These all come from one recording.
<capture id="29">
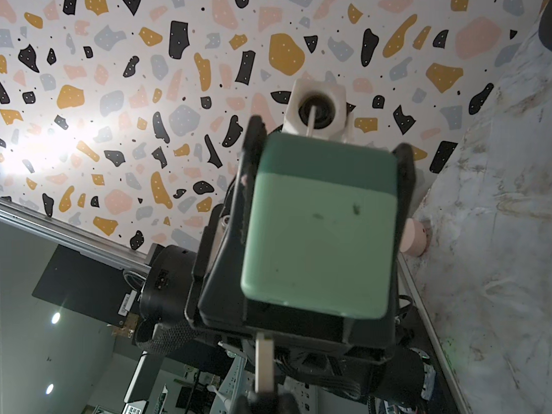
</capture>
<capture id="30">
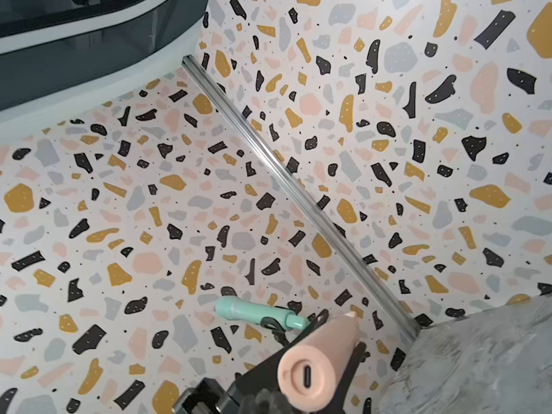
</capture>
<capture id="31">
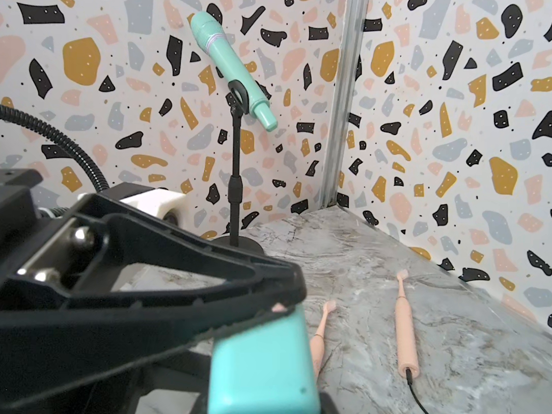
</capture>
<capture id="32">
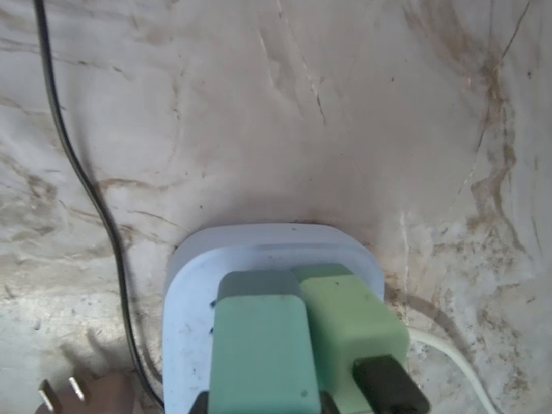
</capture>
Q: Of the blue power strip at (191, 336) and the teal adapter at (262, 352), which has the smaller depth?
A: teal adapter
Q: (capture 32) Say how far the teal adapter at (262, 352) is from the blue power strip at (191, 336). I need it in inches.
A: 2.2
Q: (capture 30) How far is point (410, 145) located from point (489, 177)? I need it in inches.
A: 5.8
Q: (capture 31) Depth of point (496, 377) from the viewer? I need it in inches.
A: 17.6
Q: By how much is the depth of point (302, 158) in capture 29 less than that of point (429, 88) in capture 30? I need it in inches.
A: 20.8
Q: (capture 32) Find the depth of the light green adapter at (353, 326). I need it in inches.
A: 4.0
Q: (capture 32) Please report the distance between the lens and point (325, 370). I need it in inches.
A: 4.0
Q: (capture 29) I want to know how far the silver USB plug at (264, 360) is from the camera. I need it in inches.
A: 4.0
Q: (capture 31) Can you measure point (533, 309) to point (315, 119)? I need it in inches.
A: 21.2
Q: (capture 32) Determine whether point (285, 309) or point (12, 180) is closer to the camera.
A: point (285, 309)
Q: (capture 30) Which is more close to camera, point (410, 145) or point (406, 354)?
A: point (410, 145)
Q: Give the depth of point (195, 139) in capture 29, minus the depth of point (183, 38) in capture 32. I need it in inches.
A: 20.4
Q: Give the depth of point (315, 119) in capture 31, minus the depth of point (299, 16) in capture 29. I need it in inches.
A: 10.1
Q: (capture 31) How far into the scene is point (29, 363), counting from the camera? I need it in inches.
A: 2.6
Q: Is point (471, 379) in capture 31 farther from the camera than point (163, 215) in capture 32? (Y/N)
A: Y
